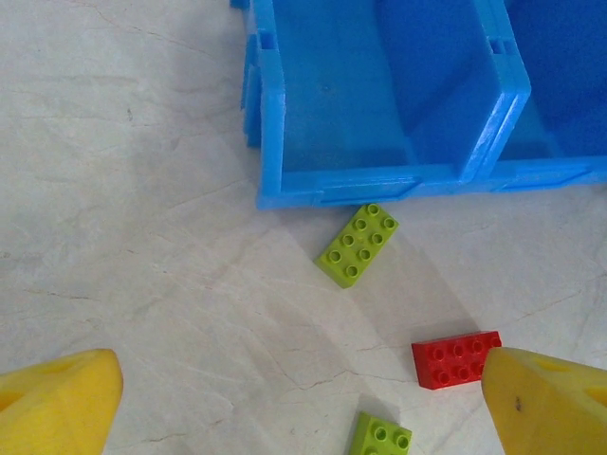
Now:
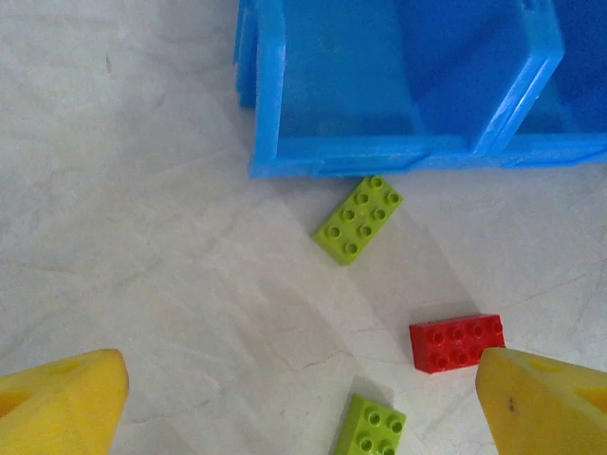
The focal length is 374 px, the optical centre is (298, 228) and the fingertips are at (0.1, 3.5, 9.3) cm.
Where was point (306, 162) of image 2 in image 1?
[308, 193]
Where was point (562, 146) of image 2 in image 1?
[545, 170]
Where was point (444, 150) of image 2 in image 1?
[434, 177]
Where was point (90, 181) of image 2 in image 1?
[113, 217]
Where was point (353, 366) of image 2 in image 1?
[359, 384]
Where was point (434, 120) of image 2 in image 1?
[425, 151]
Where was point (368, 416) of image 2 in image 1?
[375, 431]
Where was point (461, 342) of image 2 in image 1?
[462, 358]
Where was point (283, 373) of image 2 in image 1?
[292, 392]
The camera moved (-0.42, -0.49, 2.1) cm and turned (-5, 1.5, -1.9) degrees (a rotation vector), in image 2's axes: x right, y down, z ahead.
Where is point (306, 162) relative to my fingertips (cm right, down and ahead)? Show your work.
In image 1: (308, 193)
Lens distortion: small
Without the rotation = (308, 193) rotated by (5, -1.5, 1.9) degrees = (300, 160)
Disparity in x = 300 - 306 = -6 px, too small to triangulate
Estimated depth ≈ 21.5 cm
Right of the camera = (x - centre x) × depth / focal length = (306 - 298) × 21.5 / 374 = 0.5 cm
Down from the camera = (y - centre y) × depth / focal length = (162 - 228) × 21.5 / 374 = -3.8 cm
From the fingertips = (right, down, depth) - fingertips = (0.5, -3.8, 21.5) - (0.1, 3.5, 9.3) = (0.4, -7.3, 12.2) cm
Is that point where the fingertips would close? no
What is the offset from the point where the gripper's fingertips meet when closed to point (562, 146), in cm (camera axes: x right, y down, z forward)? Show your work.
In image 1: (545, 170)
Lens distortion: small
Without the rotation = (545, 170) rotated by (5, -1.5, 1.9) degrees = (537, 145)
Disparity in x = 537 - 562 = -25 px
Pixels from centre = 537 - 298 = 239 px
Depth = (focal length × move right - pixels from centre × move ahead) / disparity = (374 × (-0.42) - 239 × 2.1) / (-25) = (-157.08 - 501.9) / (-25) = -658.98 / (-25) = 26.4 cm
Right of the camera ≈ 19.0 cm
Down from the camera ≈ -5.9 cm
From the fingertips = (right, down, depth) - fingertips = (19.0, -5.9, 26.4) - (0.1, 3.5, 9.3) = (18.9, -9.4, 17.1) cm
Is that point where the fingertips would close? no
